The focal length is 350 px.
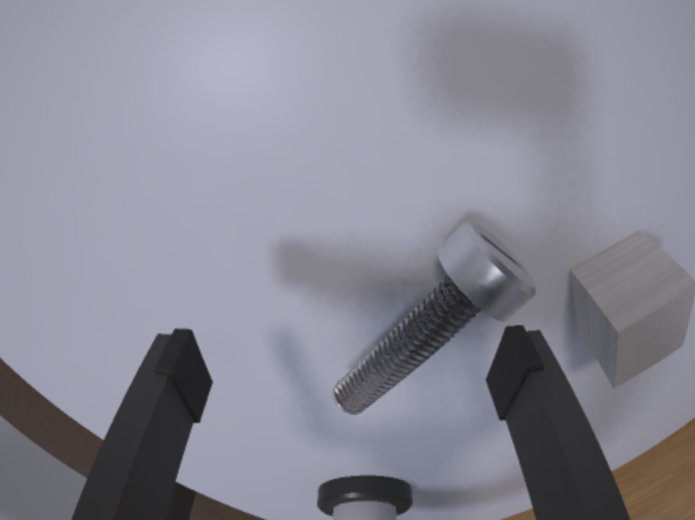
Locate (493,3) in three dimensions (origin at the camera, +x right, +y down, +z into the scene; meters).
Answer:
(0.050, -0.087, 0.087)

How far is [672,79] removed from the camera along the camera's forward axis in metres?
0.089

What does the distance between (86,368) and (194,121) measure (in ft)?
0.689

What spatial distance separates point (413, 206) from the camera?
5.10 inches

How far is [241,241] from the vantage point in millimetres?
139

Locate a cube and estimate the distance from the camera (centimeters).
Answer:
[632, 306], 10.7 centimeters

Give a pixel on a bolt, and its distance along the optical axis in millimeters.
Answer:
(442, 313), 124 millimeters

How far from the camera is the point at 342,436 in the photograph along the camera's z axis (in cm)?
22.0

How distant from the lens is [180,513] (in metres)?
1.519

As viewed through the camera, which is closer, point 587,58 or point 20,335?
point 587,58

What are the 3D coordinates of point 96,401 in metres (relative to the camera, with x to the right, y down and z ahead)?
(-0.214, 0.121, 0.224)

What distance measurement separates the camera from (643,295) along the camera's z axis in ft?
0.350

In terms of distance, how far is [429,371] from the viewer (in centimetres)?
18.0

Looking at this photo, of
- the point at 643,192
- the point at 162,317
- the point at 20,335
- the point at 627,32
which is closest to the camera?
the point at 627,32

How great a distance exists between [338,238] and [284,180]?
0.032 meters

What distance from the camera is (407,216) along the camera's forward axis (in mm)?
132

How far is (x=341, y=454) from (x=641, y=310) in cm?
22.1

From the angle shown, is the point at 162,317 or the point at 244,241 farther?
the point at 162,317

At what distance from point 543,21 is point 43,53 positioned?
202mm
